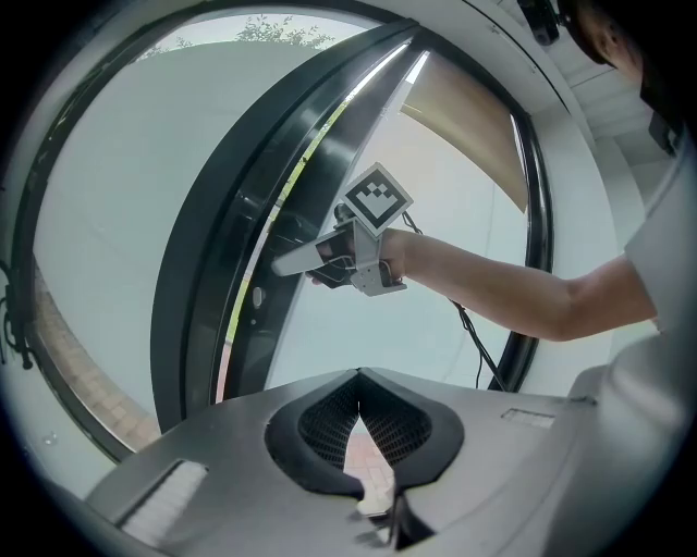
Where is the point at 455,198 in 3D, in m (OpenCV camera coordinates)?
(0.253, -0.195, 0.336)

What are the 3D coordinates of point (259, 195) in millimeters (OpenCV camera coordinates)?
(-123, -112, 190)

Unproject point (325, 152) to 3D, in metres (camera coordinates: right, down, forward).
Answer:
(-0.050, -0.238, 0.263)

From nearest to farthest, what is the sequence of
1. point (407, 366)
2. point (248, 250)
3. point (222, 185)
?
point (222, 185) → point (248, 250) → point (407, 366)

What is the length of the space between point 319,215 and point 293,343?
0.734ft

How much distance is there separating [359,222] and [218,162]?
0.661 feet

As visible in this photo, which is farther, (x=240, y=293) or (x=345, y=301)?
(x=345, y=301)

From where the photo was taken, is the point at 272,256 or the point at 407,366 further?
the point at 407,366

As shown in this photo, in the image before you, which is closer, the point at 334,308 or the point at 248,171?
the point at 248,171

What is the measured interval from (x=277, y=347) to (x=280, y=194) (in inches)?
10.18

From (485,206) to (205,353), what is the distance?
2.220ft

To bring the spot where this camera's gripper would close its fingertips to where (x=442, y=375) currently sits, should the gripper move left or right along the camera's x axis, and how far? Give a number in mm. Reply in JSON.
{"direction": "right", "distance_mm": 212}

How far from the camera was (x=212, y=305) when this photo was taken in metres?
0.176

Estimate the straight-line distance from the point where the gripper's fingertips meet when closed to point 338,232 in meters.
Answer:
0.134

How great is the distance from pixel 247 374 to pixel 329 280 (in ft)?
0.729

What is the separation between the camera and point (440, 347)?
32.7 cm

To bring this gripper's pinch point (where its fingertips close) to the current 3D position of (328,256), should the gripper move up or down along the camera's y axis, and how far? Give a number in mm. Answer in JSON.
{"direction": "up", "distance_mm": 81}

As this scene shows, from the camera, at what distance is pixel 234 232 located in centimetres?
18.3

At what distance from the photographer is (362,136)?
0.284 meters

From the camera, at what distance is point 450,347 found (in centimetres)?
33.3

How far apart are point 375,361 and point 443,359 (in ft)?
0.574

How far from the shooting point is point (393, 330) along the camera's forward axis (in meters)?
0.302

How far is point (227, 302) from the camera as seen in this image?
0.192 meters

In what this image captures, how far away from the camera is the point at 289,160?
200 millimetres

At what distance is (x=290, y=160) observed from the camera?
7.96 inches

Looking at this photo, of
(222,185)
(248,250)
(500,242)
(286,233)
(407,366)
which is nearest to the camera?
(222,185)

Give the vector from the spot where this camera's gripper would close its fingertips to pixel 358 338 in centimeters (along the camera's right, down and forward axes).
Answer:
(0.5, 5.7, 17.8)
